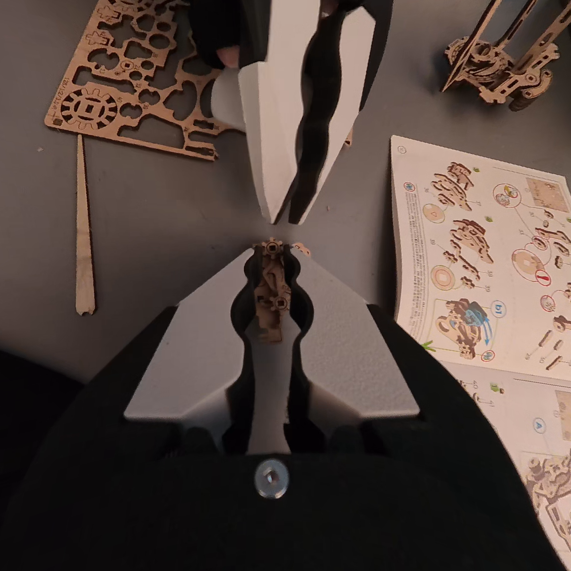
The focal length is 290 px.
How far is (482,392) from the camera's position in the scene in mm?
173

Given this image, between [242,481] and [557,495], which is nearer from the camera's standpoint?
[242,481]

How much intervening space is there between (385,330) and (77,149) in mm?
188

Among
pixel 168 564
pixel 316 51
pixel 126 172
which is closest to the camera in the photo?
pixel 168 564

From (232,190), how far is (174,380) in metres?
0.13

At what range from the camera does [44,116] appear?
164 millimetres

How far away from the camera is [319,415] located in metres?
0.07

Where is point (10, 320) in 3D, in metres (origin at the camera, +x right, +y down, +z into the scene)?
(-0.133, 0.016, 0.139)

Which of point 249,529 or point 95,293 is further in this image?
point 95,293

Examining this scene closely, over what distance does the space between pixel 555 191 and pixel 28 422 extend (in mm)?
341

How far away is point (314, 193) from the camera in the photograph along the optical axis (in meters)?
0.15

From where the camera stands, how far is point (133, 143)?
166 millimetres

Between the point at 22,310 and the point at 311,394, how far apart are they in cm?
15.3

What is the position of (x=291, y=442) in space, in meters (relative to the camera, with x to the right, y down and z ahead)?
(0.003, 0.078, 0.151)

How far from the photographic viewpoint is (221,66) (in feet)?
0.52

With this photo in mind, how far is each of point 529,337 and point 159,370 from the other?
202 mm

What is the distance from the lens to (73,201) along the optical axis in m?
0.16

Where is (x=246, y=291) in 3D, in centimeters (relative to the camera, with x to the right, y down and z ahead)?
(-1.4, 0.2, 10.3)

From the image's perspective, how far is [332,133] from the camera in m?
0.14

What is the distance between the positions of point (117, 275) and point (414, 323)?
0.536 ft

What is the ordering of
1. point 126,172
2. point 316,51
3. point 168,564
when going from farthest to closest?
point 126,172
point 316,51
point 168,564

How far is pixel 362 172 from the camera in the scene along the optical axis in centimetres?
19.6

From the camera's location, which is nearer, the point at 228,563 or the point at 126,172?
the point at 228,563
